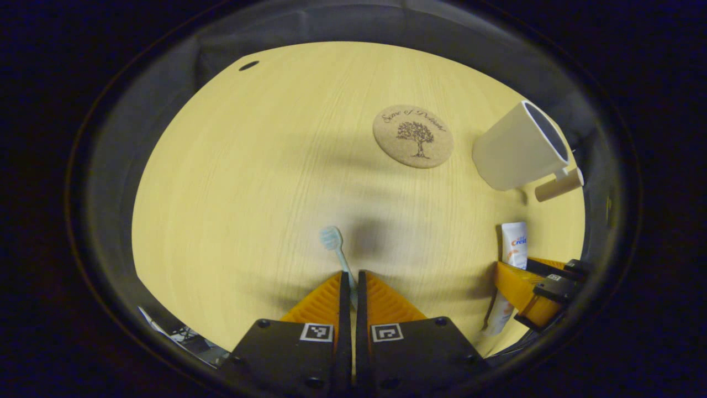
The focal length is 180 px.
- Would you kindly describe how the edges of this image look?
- The edges are dark and strongly curved, as with a fisheye lens.
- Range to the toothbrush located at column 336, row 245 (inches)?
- Approximately 5.9 inches.
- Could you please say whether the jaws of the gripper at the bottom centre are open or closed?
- Closed, or very nearly so.
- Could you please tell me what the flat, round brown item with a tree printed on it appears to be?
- It appears to be a round cork coaster with a tree design and some lettering.
